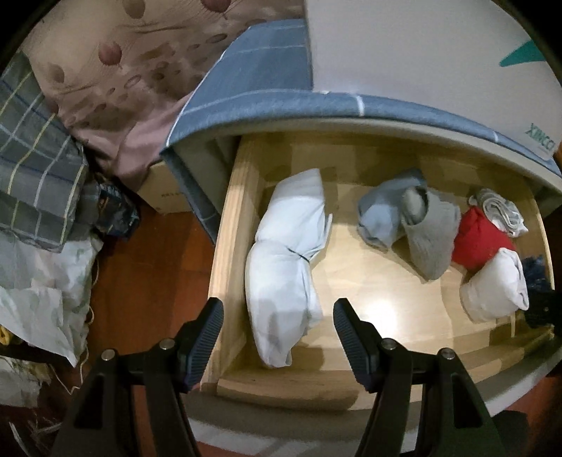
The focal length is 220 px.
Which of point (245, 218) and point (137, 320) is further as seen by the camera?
point (137, 320)

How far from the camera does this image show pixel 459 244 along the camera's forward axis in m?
0.17

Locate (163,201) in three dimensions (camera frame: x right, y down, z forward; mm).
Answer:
(-348, -118, 582)

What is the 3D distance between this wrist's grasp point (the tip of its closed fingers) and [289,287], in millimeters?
40

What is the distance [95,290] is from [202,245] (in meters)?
0.52

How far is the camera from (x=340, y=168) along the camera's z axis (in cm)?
25.8

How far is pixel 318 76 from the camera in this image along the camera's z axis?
105 millimetres

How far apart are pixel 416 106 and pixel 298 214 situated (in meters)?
0.13

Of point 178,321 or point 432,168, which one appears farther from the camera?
point 178,321

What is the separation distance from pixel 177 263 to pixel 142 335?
25.9 cm

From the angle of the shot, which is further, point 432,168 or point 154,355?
point 432,168

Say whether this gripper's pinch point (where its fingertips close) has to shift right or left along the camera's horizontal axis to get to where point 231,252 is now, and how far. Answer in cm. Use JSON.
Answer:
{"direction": "left", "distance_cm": 3.4}

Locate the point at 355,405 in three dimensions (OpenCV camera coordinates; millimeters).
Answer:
(51, 108, 104)

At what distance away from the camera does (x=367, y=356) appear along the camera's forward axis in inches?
2.61

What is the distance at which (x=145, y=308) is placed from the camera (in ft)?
1.79

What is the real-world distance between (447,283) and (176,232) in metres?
0.68

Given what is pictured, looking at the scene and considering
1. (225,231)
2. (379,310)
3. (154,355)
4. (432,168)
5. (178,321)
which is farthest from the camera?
(178,321)

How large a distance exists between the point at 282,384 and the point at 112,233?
0.78m

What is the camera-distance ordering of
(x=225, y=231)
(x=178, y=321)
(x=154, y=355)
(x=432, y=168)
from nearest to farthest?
(x=154, y=355), (x=225, y=231), (x=432, y=168), (x=178, y=321)

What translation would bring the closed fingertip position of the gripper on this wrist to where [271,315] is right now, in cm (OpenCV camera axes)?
(-0.4, 2.3, 2.8)

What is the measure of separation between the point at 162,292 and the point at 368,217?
58.7cm

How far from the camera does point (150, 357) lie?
61 millimetres

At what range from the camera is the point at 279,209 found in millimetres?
191

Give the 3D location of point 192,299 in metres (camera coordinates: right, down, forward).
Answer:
(-0.232, 0.160, 0.539)

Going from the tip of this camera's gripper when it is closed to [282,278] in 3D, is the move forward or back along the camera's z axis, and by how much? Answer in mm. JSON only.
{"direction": "forward", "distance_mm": 39}

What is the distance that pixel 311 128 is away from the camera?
119 mm

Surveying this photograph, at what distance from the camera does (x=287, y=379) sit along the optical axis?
143mm
